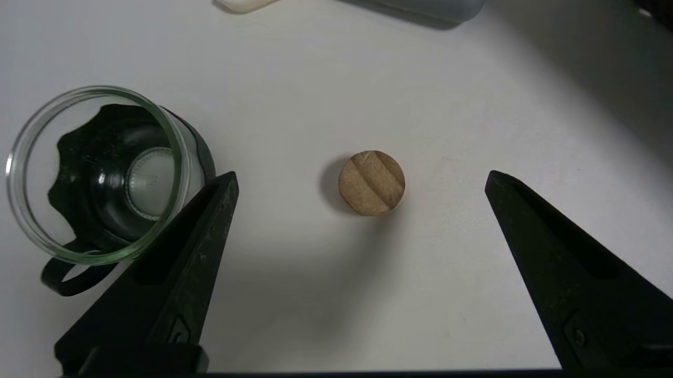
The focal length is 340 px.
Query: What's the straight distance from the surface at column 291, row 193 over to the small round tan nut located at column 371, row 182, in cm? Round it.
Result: 5 centimetres
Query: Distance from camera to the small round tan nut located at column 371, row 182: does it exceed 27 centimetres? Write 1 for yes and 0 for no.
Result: 0
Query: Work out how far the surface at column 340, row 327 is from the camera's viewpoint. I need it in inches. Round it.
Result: 7 inches
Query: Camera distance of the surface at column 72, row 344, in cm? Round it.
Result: 6 centimetres
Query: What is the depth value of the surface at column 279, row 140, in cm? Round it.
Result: 20 centimetres
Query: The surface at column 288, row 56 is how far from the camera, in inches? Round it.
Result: 8 inches
